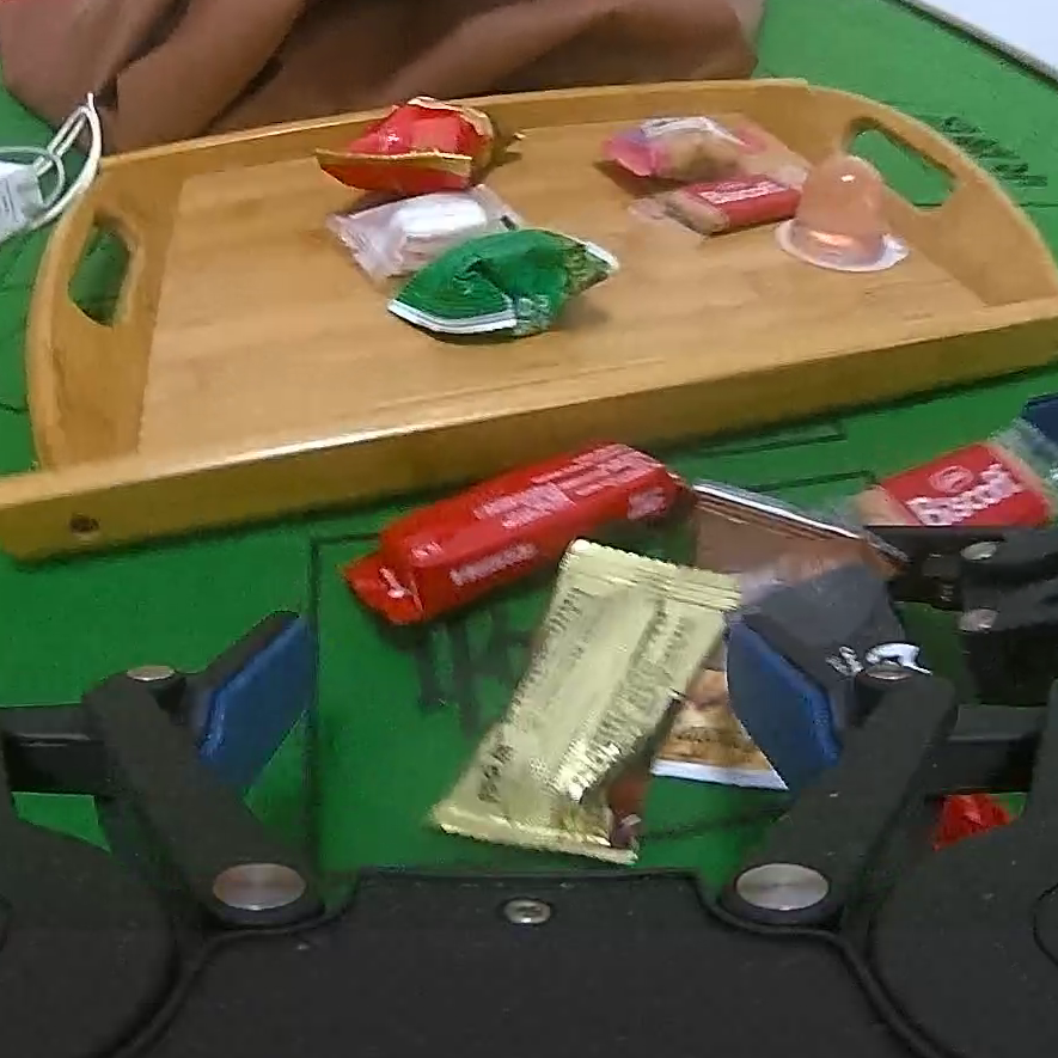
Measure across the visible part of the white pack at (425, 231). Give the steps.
Physical size ~ 6.3 cm
Endpoints: (348, 251), (511, 210)
Size in pixels = sqrt((511 - 348)**2 + (251 - 210)**2) = 168 px
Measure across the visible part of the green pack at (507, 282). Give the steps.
Physical size ~ 6.6 cm
Endpoints: (399, 287), (604, 279)
Size in pixels = sqrt((604 - 399)**2 + (287 - 279)**2) = 205 px
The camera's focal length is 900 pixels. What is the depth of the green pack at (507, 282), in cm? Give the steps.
Depth = focal length * physical size / size in pixels = 900 * 6.6 / 205 = 29.0 cm
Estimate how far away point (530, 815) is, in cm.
15.6
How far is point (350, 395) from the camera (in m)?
0.262
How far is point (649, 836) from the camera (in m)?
0.161
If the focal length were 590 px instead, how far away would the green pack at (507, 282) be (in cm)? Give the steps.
Depth = focal length * physical size / size in pixels = 590 * 6.6 / 205 = 19.0 cm
